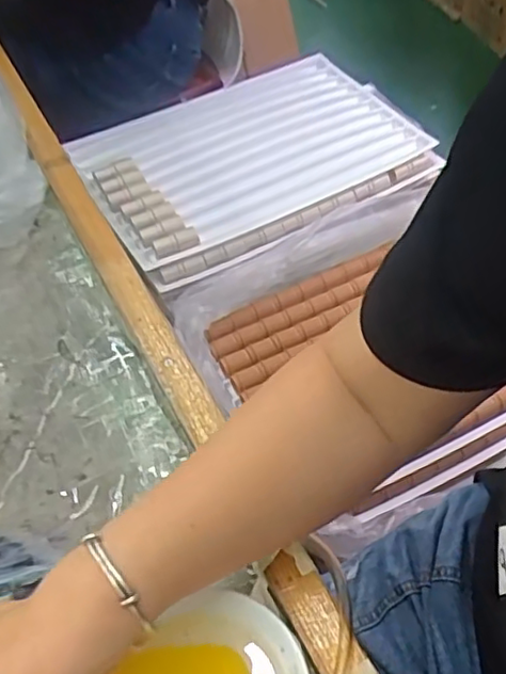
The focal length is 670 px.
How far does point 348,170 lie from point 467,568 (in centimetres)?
64.6

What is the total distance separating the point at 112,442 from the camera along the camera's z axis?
50.9 cm

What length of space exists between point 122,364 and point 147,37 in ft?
2.50

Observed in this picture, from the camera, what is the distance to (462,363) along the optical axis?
0.954ft

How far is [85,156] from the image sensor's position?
106.6 centimetres

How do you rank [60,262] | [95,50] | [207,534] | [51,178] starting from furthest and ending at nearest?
[95,50]
[51,178]
[60,262]
[207,534]

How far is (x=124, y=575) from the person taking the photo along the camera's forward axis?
1.065ft

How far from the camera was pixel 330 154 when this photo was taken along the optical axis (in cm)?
99.6

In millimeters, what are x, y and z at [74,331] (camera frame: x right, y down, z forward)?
(-146, 2, 600)

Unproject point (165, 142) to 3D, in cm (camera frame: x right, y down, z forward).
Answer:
(-11.5, -26.6, 105.0)

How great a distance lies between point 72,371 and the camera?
0.57 m

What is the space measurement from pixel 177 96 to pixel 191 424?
0.90m

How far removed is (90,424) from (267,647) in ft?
0.77

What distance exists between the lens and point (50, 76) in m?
1.10

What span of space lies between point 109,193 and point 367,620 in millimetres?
679

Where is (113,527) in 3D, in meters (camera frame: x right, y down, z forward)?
(-0.070, 0.100, 0.342)

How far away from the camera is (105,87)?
116.1cm

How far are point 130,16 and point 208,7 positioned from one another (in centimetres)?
23.5

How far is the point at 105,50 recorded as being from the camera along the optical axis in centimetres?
111.1

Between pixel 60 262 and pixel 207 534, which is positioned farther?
pixel 60 262

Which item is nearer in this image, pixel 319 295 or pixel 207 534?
pixel 207 534

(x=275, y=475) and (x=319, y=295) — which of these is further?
(x=319, y=295)

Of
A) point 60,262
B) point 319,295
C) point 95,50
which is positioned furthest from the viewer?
point 95,50
